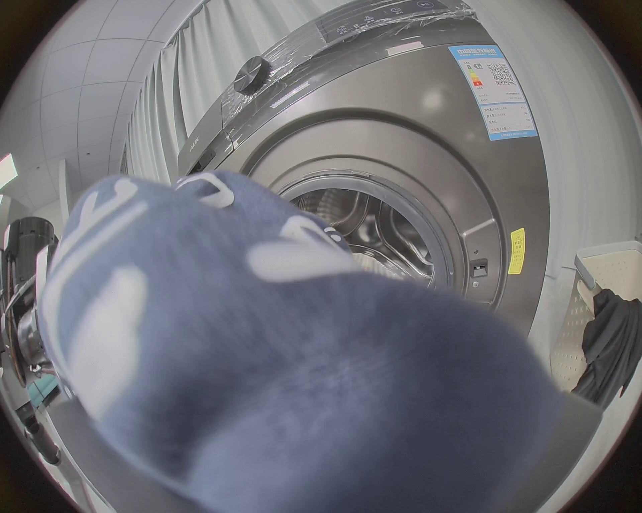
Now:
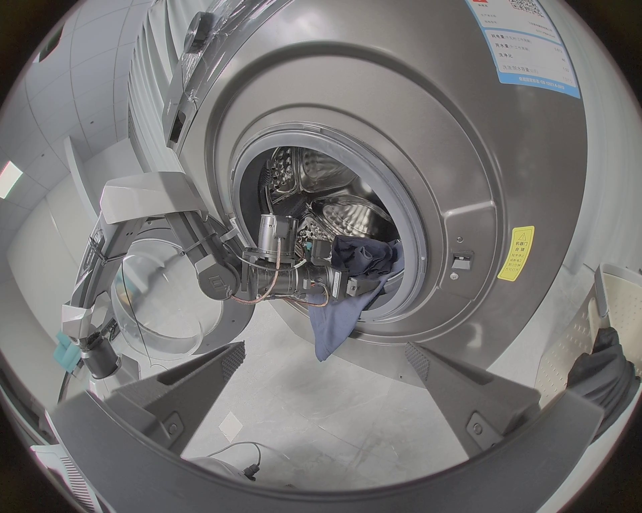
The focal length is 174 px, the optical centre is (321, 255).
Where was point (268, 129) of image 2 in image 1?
[314, 173]
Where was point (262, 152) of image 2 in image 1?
[306, 193]
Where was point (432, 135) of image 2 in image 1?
[450, 178]
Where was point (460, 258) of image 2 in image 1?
[478, 267]
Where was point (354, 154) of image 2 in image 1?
[394, 195]
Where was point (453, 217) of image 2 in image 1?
[468, 236]
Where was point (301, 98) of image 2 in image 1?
[349, 150]
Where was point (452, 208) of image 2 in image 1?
[466, 230]
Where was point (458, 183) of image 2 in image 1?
[469, 209]
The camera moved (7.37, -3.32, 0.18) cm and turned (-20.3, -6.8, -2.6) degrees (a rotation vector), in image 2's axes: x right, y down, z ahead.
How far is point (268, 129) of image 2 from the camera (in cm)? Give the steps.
Match in image 1: (314, 173)
Lens distortion: too large to triangulate
Depth ~ 15.3 cm
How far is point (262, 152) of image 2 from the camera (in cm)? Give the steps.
Match in image 1: (306, 193)
Lens distortion: too large to triangulate
Depth ~ 17.8 cm
